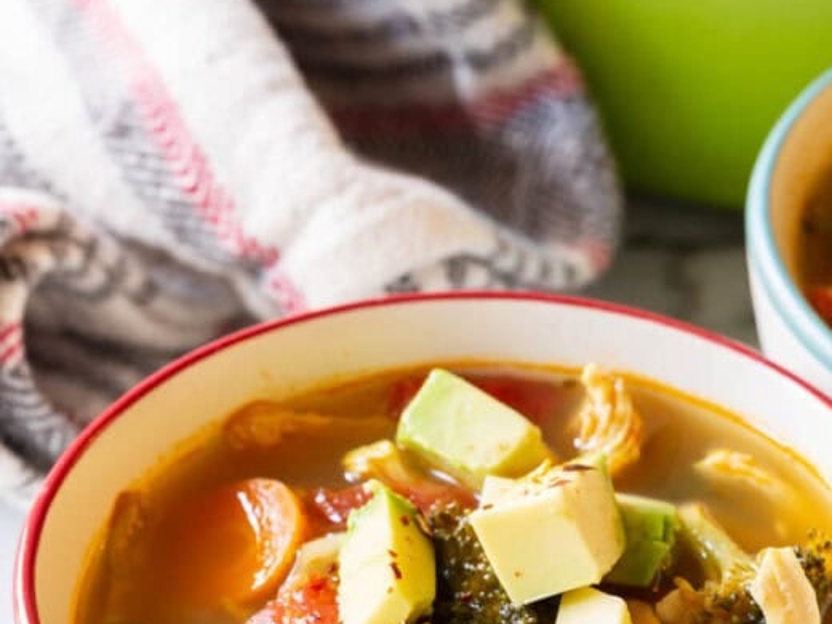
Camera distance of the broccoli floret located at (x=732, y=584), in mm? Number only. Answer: 492
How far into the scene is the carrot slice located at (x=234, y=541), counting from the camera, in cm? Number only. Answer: 51.6
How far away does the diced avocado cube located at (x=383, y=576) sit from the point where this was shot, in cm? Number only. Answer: 48.1
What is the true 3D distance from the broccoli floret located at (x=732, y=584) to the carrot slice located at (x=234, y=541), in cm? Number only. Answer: 8.6
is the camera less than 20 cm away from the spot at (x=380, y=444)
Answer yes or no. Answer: no
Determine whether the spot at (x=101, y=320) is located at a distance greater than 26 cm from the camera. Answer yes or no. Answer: yes
